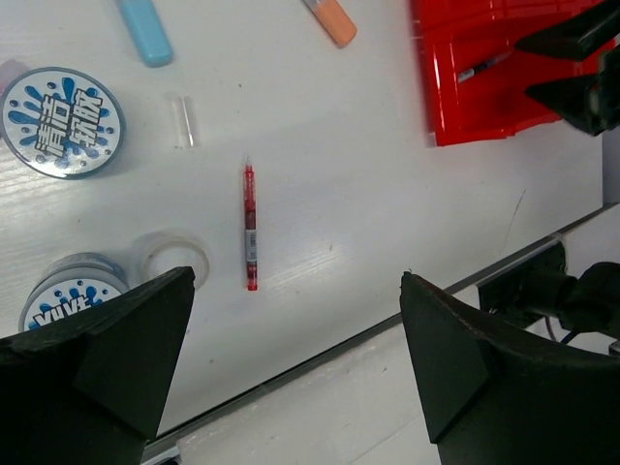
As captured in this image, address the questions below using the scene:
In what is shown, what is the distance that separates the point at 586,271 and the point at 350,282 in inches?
12.61

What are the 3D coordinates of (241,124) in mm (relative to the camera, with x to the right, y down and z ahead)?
(-61, -99, 338)

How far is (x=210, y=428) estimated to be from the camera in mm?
356

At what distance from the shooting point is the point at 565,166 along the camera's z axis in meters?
0.59

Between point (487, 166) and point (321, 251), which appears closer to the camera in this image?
point (321, 251)

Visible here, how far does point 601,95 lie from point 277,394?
398mm

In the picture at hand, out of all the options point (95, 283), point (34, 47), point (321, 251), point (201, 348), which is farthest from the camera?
point (321, 251)

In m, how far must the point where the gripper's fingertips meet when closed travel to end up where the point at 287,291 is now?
0.24

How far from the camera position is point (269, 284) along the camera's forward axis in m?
0.37

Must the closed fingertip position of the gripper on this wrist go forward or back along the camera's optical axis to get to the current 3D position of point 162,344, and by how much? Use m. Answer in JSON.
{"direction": "back", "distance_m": 0.030}

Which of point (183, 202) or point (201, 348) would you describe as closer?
point (183, 202)

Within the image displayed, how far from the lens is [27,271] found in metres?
0.28

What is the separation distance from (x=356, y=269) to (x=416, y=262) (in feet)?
0.29

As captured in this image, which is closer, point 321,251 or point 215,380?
point 215,380

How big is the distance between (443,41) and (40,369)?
1.404 ft

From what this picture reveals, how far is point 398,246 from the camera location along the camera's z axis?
1.460 ft

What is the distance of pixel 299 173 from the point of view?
1.218 feet

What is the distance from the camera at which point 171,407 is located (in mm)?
342

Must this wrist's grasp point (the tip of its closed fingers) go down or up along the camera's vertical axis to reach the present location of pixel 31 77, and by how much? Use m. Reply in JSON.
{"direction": "up", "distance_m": 0.104}

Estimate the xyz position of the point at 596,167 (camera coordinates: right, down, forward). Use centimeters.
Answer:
(48.1, -11.6, 63.1)

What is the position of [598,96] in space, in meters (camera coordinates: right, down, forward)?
(0.242, -0.117, 0.316)

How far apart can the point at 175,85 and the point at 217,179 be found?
8.2cm

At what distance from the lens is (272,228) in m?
0.36

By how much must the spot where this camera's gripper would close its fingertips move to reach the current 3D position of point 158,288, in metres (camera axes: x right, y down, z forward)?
(-0.041, 0.000, -0.031)

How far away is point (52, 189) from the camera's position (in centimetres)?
27.7

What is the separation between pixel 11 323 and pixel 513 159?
1.920 ft

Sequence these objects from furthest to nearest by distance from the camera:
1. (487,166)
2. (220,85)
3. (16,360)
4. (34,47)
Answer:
1. (487,166)
2. (220,85)
3. (34,47)
4. (16,360)
